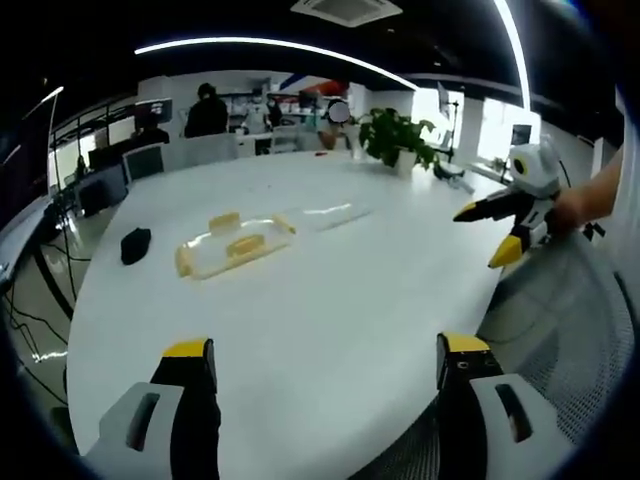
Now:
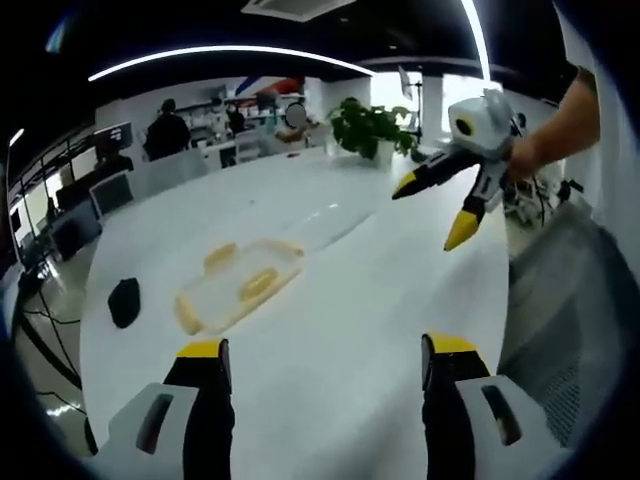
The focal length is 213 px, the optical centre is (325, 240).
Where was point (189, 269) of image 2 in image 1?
[197, 229]
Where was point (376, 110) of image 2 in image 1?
[404, 121]
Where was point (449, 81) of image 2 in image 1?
[490, 105]
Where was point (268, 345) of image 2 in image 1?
[238, 294]
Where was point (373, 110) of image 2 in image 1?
[401, 121]
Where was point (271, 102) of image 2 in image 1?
[313, 101]
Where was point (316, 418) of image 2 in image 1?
[252, 362]
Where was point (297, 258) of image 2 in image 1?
[289, 234]
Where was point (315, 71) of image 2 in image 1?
[360, 78]
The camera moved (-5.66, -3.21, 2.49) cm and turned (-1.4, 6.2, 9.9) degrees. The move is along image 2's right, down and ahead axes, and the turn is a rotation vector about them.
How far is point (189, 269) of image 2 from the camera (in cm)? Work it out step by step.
In image 1: (197, 229)
Lens distortion: too large to triangulate
Estimated depth ≈ 30.2 cm
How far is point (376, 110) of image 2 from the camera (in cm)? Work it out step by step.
In image 1: (404, 121)
Lens distortion: too large to triangulate
Estimated depth ≈ 73.2 cm
